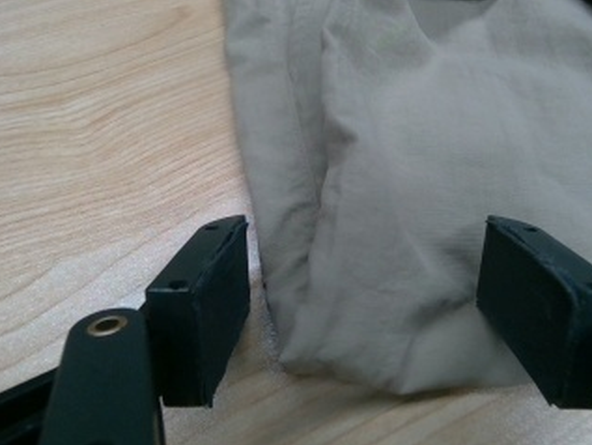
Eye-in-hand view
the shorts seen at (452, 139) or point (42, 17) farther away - point (42, 17)
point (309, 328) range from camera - 3.5 inches
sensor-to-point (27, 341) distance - 4.3 inches
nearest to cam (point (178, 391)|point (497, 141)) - point (178, 391)
